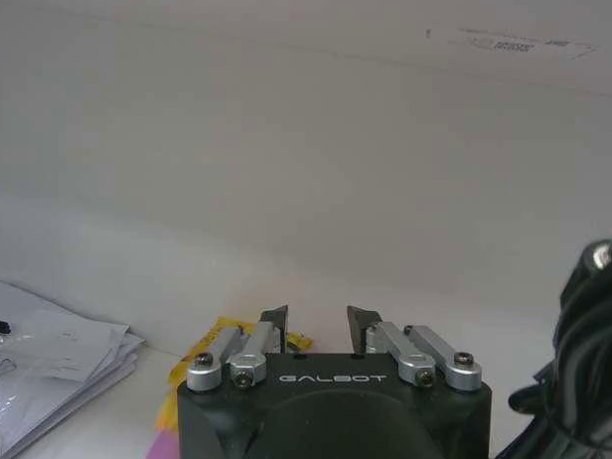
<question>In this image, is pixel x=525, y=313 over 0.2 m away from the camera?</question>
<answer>yes</answer>
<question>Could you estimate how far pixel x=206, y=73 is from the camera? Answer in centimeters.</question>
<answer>Somewhere near 38.6 cm.</answer>
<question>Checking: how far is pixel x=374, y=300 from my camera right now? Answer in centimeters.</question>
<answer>40.9 cm, roughly.</answer>
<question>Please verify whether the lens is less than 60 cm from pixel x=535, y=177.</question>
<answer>yes</answer>
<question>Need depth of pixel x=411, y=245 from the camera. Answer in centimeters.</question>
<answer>It's 38.8 cm away.</answer>
